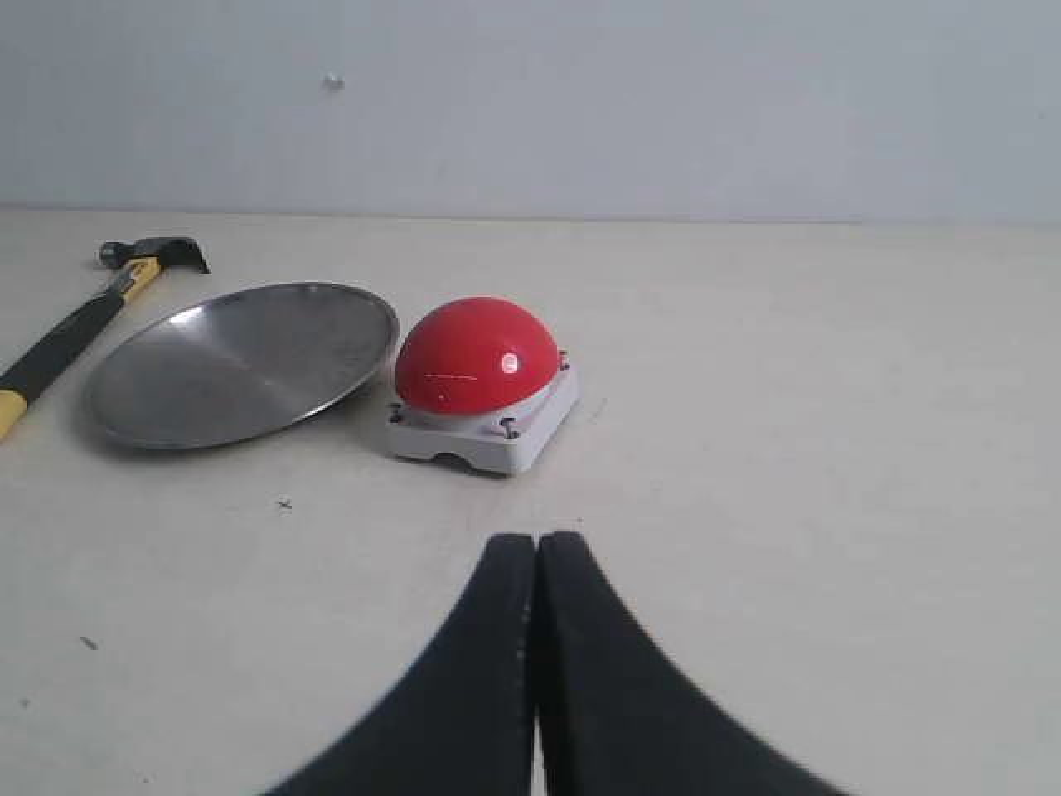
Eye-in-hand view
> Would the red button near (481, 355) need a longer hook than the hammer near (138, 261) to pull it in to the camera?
No
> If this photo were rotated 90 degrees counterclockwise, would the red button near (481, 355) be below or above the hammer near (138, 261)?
Above
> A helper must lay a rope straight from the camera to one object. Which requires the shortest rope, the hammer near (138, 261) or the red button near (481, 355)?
The red button
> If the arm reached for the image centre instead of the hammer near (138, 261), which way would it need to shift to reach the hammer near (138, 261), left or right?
Left
